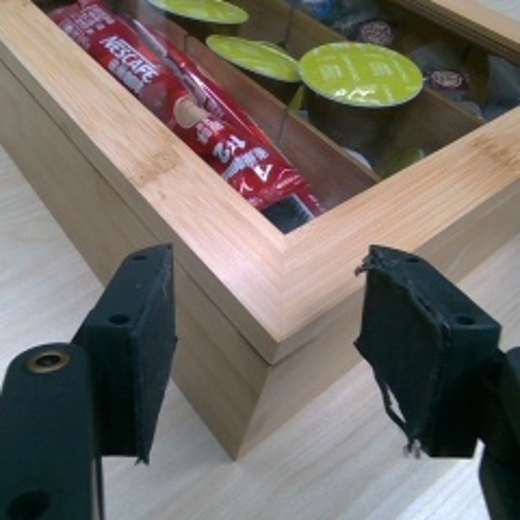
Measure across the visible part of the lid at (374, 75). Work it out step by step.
True size: about 5.2 cm
Opposite edges: (302, 75), (421, 75)
Size in the image = 421 - 302 = 119 px
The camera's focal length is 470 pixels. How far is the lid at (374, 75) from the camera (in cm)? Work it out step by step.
Depth = focal length * true size / size in the image = 470 * 5.2 / 119 = 20.5 cm
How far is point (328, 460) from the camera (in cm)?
17.6
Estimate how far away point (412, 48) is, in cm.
27.0
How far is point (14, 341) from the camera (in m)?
0.193
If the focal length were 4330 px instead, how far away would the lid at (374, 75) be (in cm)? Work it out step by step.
Depth = focal length * true size / size in the image = 4330 * 5.2 / 119 = 189.2 cm
